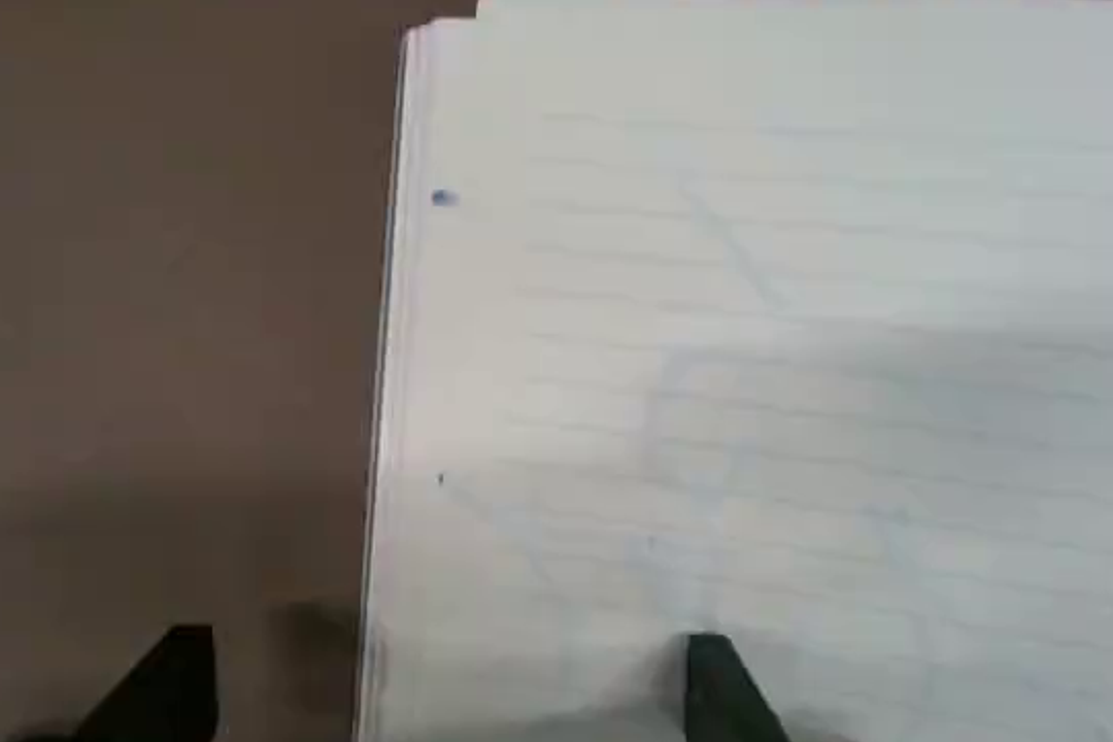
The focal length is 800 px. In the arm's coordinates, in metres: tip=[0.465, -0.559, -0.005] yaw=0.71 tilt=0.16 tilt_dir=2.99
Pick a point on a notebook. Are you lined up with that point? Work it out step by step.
Notebook: pixel (769, 320)
Where the gripper would land: (453, 641)
Gap right in the picture: about 0.058 m
Gap up in the picture: about 0.062 m
Picture right, in the arm's axes = (cos(yaw), sin(yaw)) = (cos(0.71), sin(0.71)) = (0.758, 0.652)
Picture up, in the arm's axes = (-sin(yaw), cos(yaw)) = (-0.652, 0.758)
Move = gap right * picture right + gap up * picture up = 0.058 * (0.758, 0.652) + 0.062 * (-0.652, 0.758) = (0.004, 0.085) m
New position = tip + move = (0.465, -0.559) + (0.004, 0.085) = (0.469, -0.474) m
Distance to move = sqrt(0.004^2 + 0.085^2) = 0.085 m
Lined up (within 0.02 m)? 0.085 >= 0.02, so no
